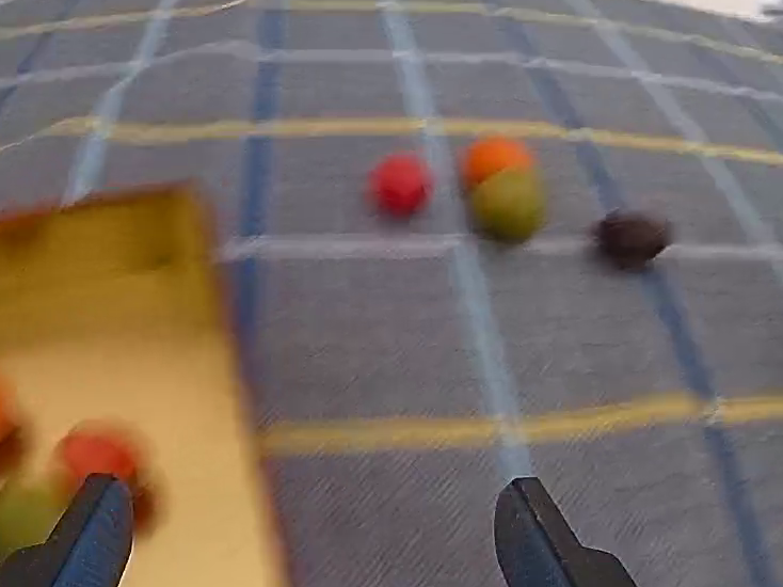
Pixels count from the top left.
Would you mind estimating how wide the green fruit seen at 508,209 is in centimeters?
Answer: Looks like 4 cm.
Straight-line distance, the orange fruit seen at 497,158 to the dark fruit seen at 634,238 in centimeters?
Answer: They're about 8 cm apart.
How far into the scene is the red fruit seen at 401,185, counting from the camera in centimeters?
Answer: Roughly 33 cm.
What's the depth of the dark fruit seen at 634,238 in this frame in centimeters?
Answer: Depth: 30 cm.
